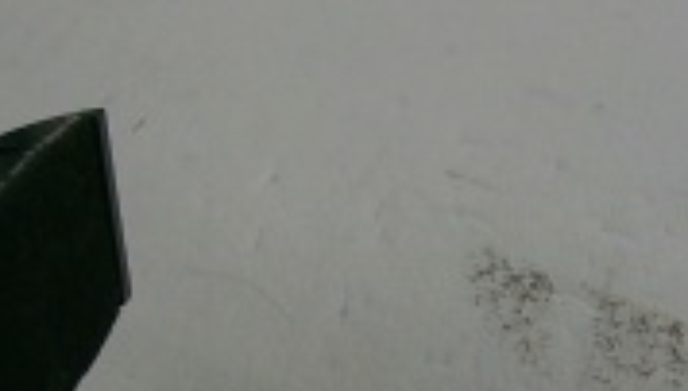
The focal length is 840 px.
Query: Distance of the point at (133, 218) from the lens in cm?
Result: I'd say 20.9 centimeters.
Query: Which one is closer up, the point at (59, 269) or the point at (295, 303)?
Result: The point at (59, 269) is closer to the camera.
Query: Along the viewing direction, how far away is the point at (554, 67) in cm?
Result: Estimated at 21.9 centimeters.
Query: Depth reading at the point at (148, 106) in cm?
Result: The point at (148, 106) sits about 23.1 centimeters away.
